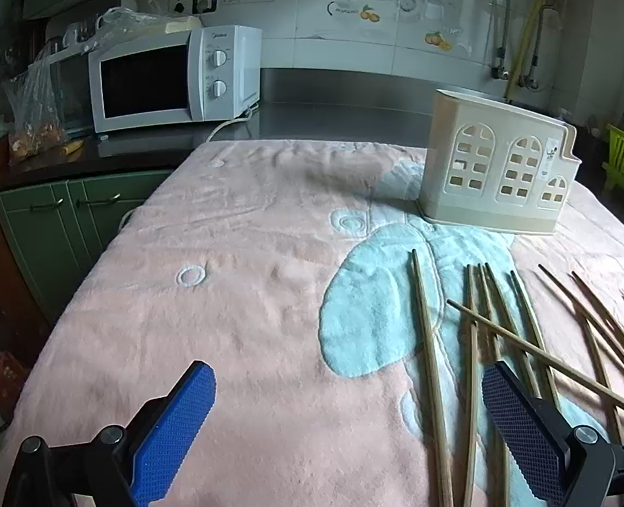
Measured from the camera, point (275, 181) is 0.426 m away.
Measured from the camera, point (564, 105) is 0.879 m away.
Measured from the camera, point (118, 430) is 0.068 m away.
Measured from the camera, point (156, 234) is 0.319 m away.
